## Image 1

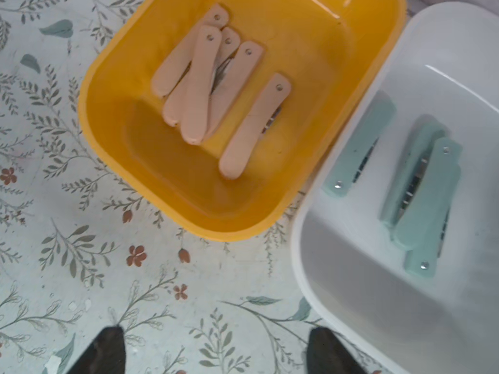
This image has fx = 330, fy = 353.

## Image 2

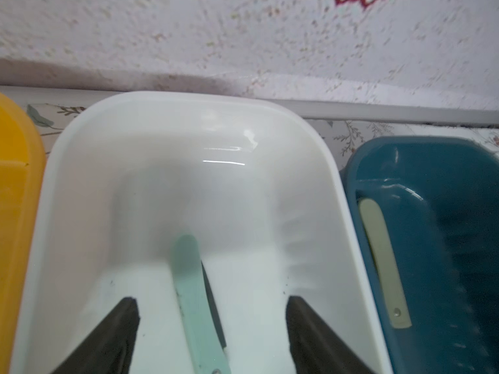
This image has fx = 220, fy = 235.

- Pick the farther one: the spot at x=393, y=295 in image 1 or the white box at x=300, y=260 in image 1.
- the spot at x=393, y=295 in image 1
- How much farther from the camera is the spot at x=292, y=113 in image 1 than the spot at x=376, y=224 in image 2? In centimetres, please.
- 10.2 cm
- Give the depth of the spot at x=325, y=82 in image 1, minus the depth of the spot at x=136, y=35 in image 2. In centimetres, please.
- 14.2 cm
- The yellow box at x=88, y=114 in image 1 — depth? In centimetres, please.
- 21.4 cm
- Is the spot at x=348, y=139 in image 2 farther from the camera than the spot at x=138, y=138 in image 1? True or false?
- false
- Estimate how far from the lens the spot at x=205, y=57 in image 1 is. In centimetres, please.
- 27.4 cm
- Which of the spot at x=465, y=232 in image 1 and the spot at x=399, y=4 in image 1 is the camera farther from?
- the spot at x=465, y=232 in image 1
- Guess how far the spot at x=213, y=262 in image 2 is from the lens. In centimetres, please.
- 15.4 cm
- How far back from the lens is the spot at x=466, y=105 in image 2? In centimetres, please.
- 33.5 cm
